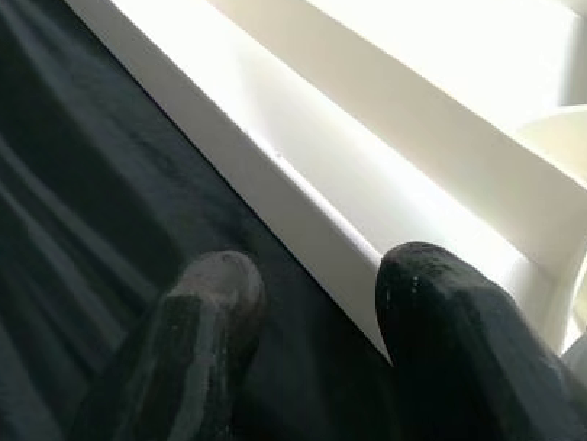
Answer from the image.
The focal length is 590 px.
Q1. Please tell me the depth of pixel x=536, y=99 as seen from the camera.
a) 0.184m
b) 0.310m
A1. a

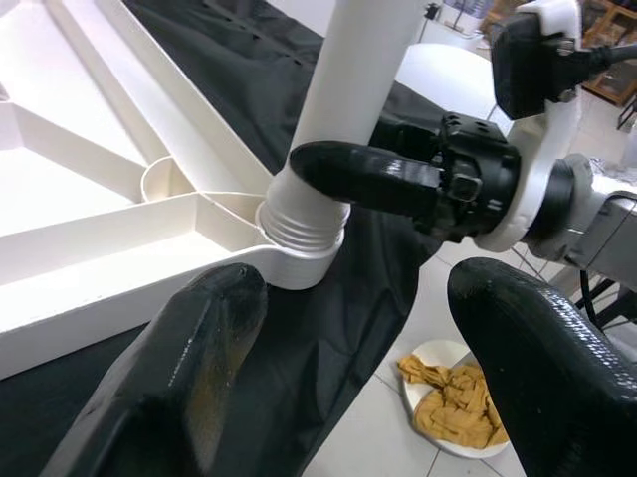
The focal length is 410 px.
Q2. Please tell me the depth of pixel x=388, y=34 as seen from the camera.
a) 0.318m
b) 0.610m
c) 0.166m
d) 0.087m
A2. c

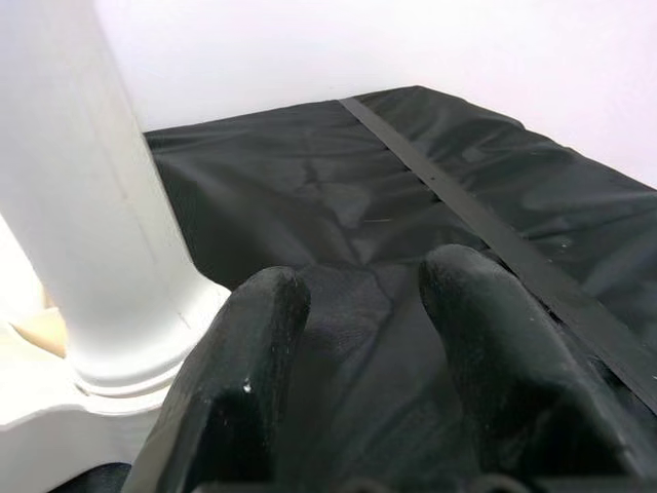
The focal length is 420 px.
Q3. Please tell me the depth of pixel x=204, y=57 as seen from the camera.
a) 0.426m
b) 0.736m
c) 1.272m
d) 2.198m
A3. a

